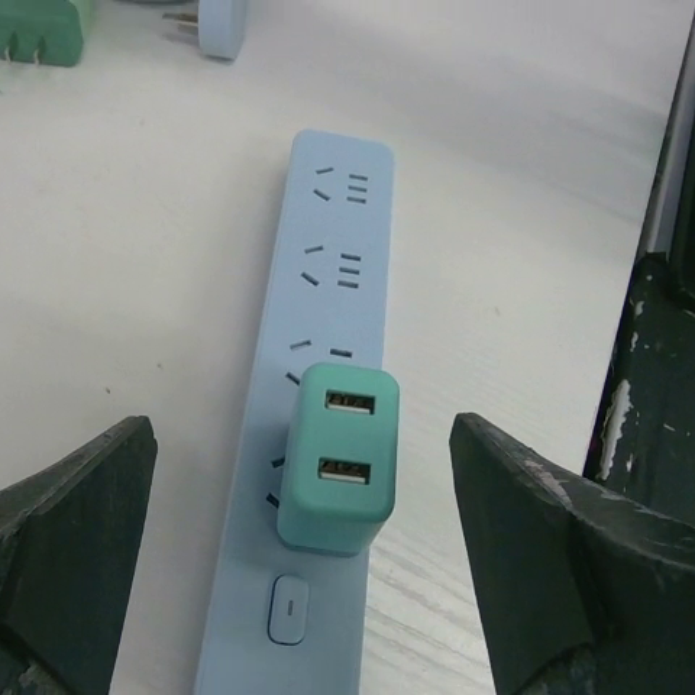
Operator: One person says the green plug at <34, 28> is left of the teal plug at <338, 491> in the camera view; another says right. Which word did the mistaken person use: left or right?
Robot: right
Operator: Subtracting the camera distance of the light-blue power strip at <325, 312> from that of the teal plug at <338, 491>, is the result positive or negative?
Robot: negative
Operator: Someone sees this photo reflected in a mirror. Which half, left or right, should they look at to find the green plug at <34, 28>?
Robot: right
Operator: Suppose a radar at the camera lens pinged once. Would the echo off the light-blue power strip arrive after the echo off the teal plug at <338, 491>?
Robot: yes
